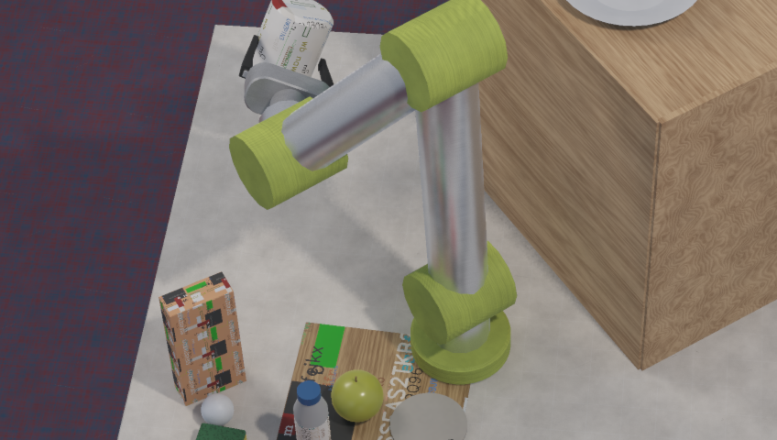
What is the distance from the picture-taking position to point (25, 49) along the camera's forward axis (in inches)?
187.17

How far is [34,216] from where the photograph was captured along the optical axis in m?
4.458

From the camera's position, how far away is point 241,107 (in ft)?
11.069

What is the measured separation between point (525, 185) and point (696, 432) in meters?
0.409

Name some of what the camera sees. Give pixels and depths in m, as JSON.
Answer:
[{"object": "jar", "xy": [293, 35], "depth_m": 3.067}, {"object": "ball", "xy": [217, 409], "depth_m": 2.976}]

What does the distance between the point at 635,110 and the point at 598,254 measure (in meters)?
0.331

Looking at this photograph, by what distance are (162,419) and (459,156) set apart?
0.575m

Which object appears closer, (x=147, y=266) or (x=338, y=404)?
(x=338, y=404)

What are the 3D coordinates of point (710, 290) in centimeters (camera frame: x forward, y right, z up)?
(299.3, 41.9, -9.1)

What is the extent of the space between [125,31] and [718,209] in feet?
7.121

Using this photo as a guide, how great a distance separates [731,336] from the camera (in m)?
3.069

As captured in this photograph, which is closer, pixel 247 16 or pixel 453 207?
pixel 453 207

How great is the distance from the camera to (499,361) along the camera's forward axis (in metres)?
3.031

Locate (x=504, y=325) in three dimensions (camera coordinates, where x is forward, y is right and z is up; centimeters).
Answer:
(305.1, 15.4, -14.0)

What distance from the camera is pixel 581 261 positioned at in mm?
3052

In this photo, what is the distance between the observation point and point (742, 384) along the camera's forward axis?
301.8 centimetres

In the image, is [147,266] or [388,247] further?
[147,266]

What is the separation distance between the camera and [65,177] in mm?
4522
